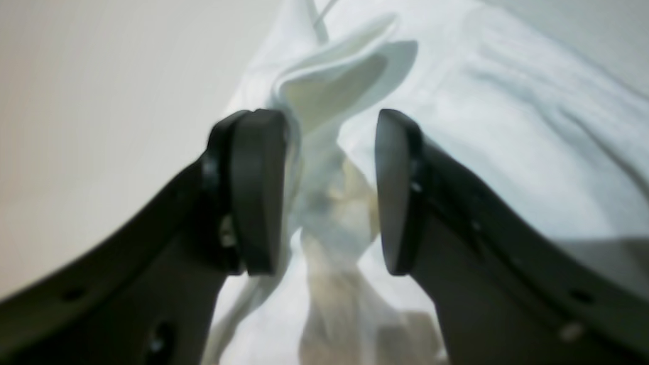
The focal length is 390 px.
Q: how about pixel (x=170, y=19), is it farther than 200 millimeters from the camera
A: Yep
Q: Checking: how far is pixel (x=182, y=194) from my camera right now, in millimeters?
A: 84 millimeters
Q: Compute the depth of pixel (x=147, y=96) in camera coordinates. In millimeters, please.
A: 246 millimeters
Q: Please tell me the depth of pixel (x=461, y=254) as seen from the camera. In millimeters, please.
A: 73 millimeters
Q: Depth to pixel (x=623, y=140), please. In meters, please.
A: 0.111 meters
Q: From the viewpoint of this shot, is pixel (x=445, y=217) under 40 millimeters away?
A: Nope
